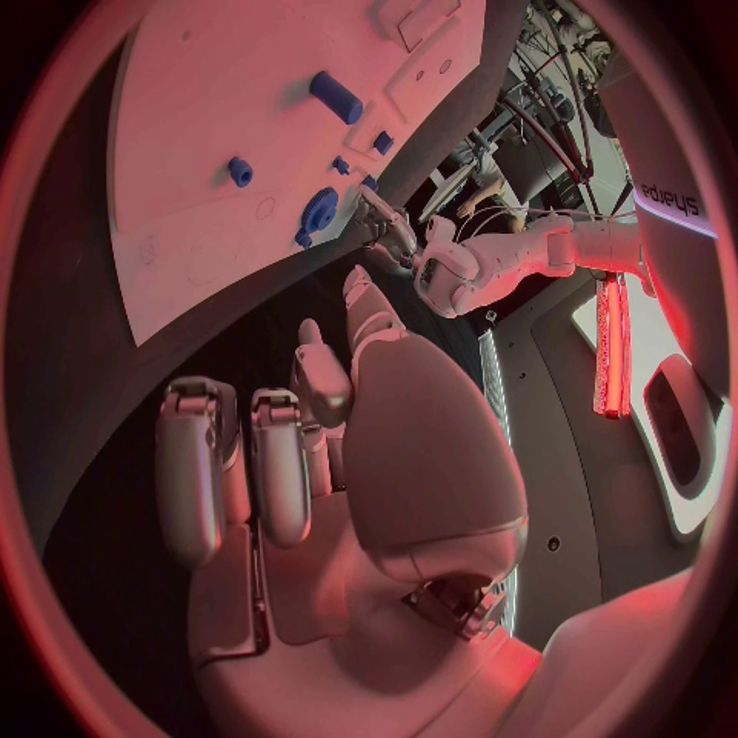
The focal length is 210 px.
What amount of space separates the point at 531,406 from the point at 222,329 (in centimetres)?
204.7

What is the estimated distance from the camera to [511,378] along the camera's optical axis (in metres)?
1.78

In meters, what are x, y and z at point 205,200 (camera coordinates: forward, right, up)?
(0.104, -0.112, 0.096)

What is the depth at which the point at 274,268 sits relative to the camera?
12.08 inches

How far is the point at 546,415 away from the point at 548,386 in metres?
0.25

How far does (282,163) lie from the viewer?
14.1 centimetres

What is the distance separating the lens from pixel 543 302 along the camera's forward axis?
1.93 meters

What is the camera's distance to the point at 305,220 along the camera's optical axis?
241 millimetres

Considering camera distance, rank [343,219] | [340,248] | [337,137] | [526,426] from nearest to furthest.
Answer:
[337,137] < [343,219] < [340,248] < [526,426]

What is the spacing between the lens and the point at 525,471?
1164 mm

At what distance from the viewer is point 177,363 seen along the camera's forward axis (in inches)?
8.82

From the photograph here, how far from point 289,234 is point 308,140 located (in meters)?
0.12

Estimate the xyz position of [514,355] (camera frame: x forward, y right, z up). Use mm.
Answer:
(1911, 1650, 106)

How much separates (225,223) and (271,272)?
171mm

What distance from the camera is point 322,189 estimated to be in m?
0.23

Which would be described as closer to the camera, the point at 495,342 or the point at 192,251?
the point at 192,251

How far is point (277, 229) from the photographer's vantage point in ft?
0.71

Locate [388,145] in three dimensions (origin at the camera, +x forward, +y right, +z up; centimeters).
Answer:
(20.7, 3.3, 22.9)

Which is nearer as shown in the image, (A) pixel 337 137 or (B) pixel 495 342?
(A) pixel 337 137

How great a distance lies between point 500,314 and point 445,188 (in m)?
1.75

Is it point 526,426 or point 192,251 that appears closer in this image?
point 192,251

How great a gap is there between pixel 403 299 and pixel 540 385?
1.39m

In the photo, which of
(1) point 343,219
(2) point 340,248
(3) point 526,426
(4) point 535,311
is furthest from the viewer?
(4) point 535,311
